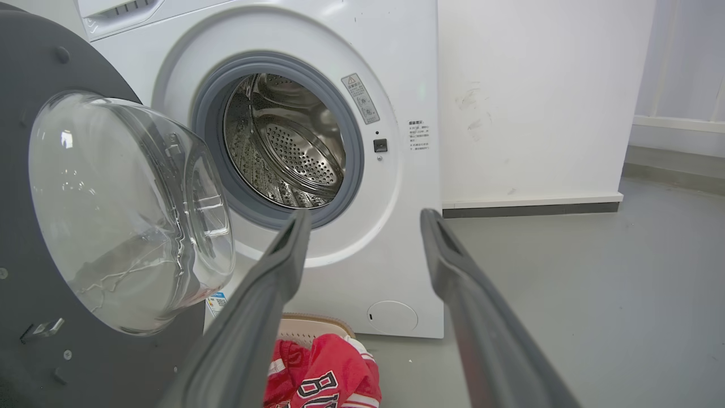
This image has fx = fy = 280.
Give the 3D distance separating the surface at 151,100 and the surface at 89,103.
Approximately 26.0 cm.
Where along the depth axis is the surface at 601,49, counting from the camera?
It's 81.3 cm away.
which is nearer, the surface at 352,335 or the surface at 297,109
The surface at 352,335 sits closer.
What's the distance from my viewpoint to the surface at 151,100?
Approximately 50.5 cm.
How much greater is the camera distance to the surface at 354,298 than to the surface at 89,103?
I'd say 34.1 cm.
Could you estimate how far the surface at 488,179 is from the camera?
106.0 cm, roughly.
